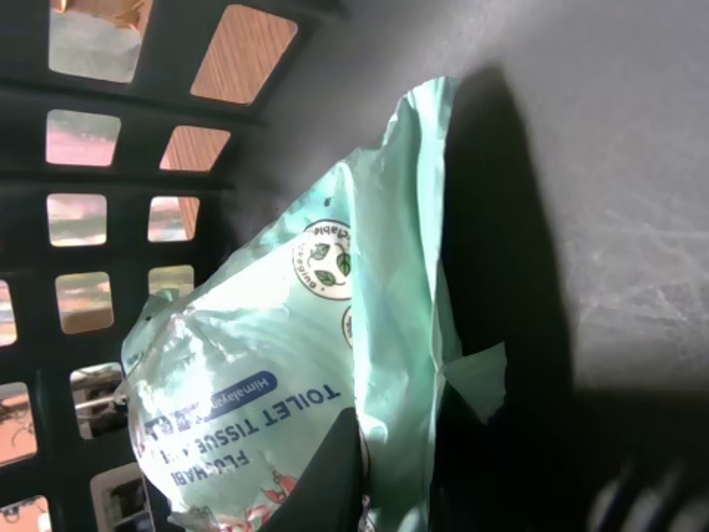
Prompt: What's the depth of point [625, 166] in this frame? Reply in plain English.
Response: Roughly 85mm.

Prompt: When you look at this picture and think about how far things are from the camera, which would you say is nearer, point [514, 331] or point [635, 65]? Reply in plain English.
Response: Point [635, 65], I think.

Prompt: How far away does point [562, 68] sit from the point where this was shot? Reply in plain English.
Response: 93mm.

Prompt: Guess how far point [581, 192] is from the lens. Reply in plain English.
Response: About 92mm from the camera.

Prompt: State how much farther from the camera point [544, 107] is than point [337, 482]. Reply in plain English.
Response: Point [544, 107] sits 30mm further back.

